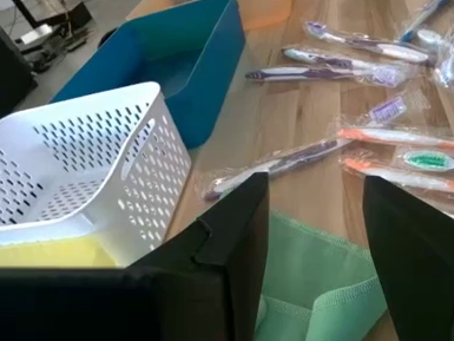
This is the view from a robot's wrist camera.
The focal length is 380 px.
**Compute the lateral displacement of the green cloth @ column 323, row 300 from the center of the fingertips. In centimeters, please.**
1 centimetre to the right.

**Teleop check — nudging the hand 20 centimetres forward, would it still be short of the green cloth? Yes or no?**
No.

**Is the white basket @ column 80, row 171 left or right of the robot hand?**
Left.

